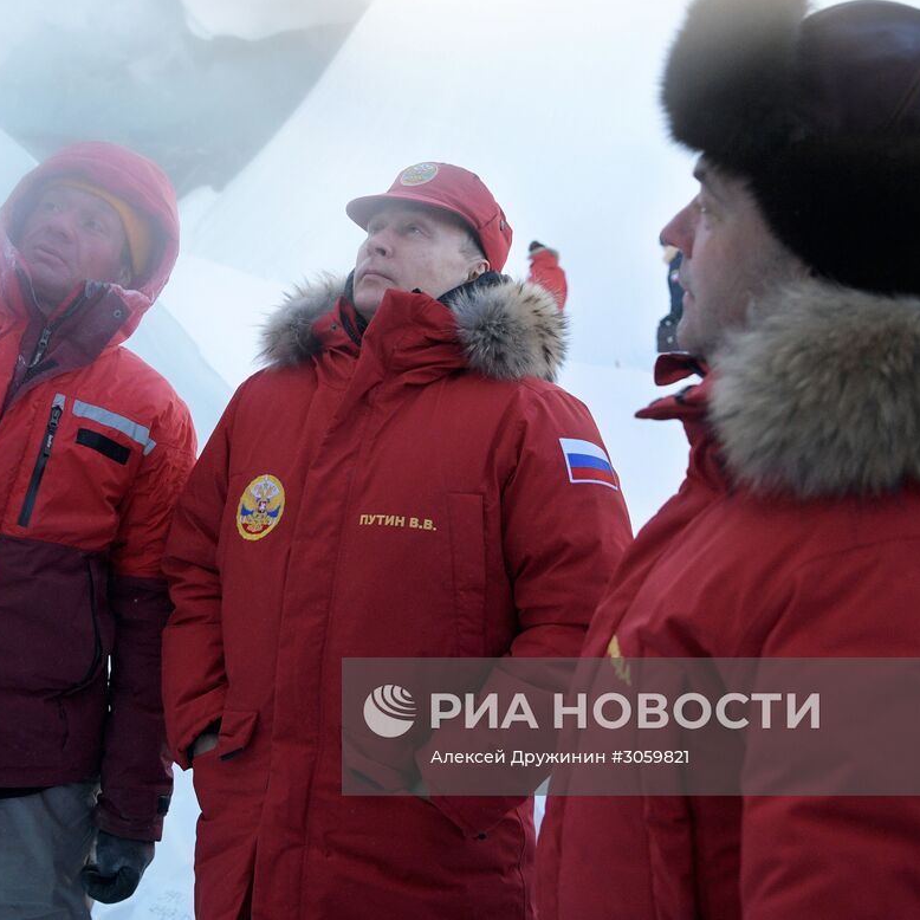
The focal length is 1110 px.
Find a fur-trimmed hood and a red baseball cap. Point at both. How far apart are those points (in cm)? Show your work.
Fur-trimmed hood: pixel (477, 311), depth ~ 152.2 cm
Red baseball cap: pixel (446, 198), depth ~ 166.2 cm
Offset across the image ~ 17.4 cm
Depth offset = 166.2 - 152.2 = 14.0 cm
Straight-line distance = sqrt(offset across the image**2 + depth offset**2) = sqrt(17.4**2 + 14.0**2) = 22.3 cm
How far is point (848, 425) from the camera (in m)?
0.806
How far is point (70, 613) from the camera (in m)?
1.563
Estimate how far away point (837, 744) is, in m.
0.753
